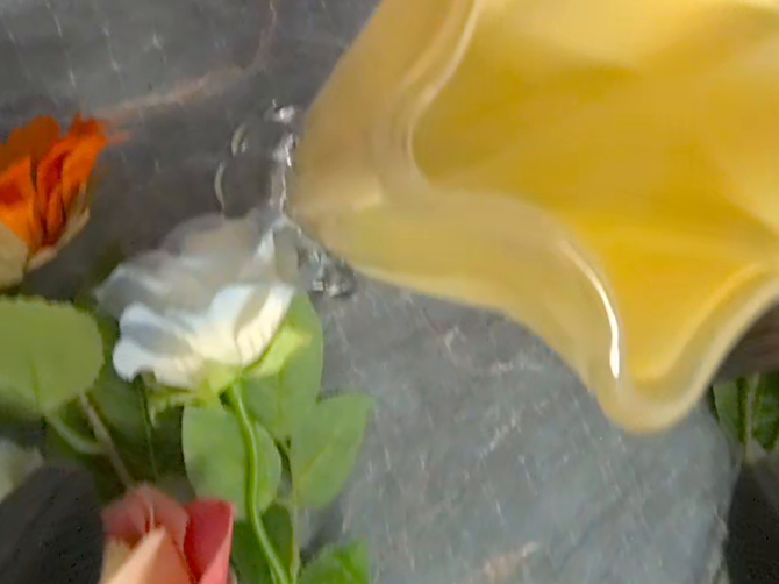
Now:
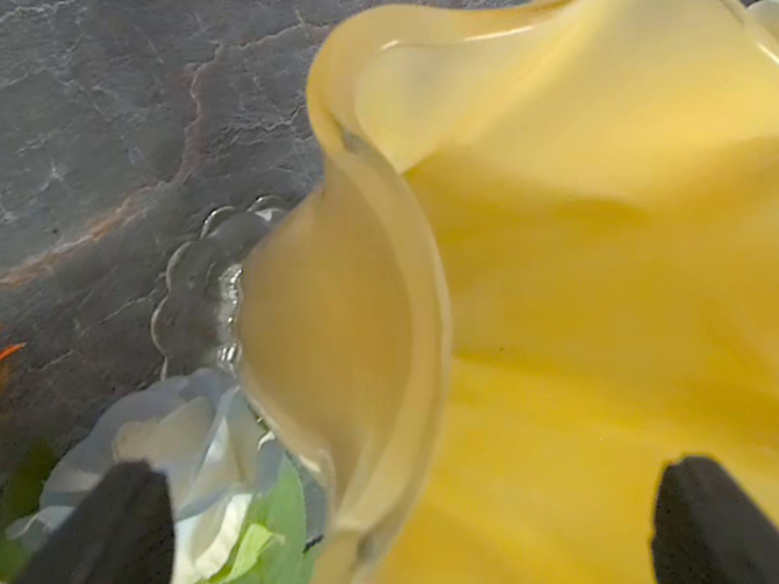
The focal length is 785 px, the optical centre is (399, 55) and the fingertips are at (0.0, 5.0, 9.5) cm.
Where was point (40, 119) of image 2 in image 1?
out of view
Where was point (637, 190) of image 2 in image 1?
[631, 52]
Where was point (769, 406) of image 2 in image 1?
[715, 204]
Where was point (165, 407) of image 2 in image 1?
[224, 223]
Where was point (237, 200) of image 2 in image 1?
[296, 98]
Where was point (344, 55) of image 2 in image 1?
out of view
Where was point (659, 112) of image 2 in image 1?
out of view
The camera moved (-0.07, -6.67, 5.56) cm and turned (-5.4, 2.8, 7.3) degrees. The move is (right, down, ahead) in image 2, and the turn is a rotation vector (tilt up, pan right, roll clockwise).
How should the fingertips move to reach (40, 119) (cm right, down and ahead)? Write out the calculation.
In image 1: out of view, so can't triangulate
Estimated depth ≈ 30.4 cm
Right of the camera ≈ -14.0 cm
Down from the camera ≈ 2.3 cm
From the fingertips = (right, down, depth) - fingertips = (-14.0, 2.3, 30.4) - (0.0, 5.0, 9.5) = (-14.0, -2.7, 20.9) cm
If I closed now, would that point be between the fingertips? no
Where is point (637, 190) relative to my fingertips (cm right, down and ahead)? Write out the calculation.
In image 1: (631, 52)
Lens distortion: small
With the camera's turn undone = (631, 52) rotated by (5.4, -2.8, -7.3) degrees = (584, -48)
Shift in y = -48 - 190 = -238 px
Pixels from centre = -48 - 55 = -103 px
Depth = (focal length * move down - pixels from centre * move ahead) / shift = (785 * (-6.67) - (-103) * 5.56) / (-238) = (-5235.95 - (-572.68)) / (-238) = -4663.27 / (-238) = 19.6 cm
Right of the camera ≈ 5.9 cm
Down from the camera ≈ 3.1 cm
From the fingertips = (right, down, depth) - fingertips = (5.9, 3.1, 19.6) - (0.0, 5.0, 9.5) = (5.9, -1.9, 10.1) cm
If I closed now, would that point be between the fingertips? no
